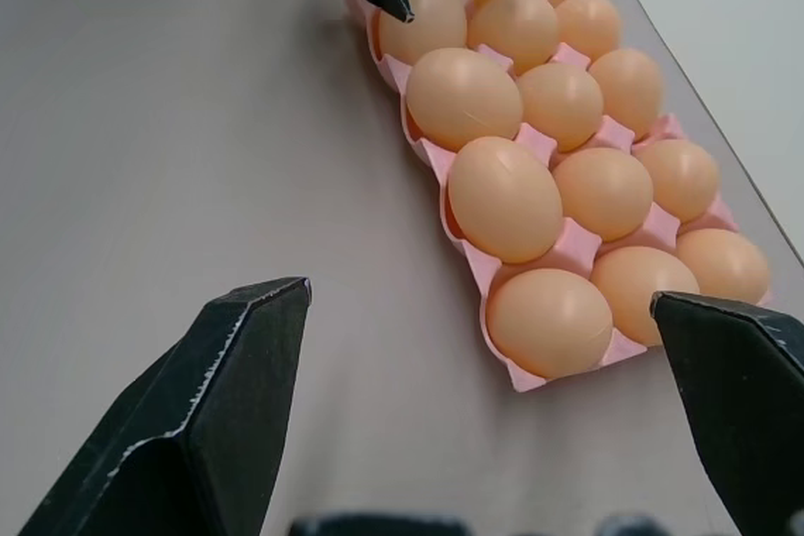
Side to side, the width of the egg at <546, 316> is about 4.3 cm.
The estimated depth of the egg at <546, 316> from the camera is 19.0 cm.
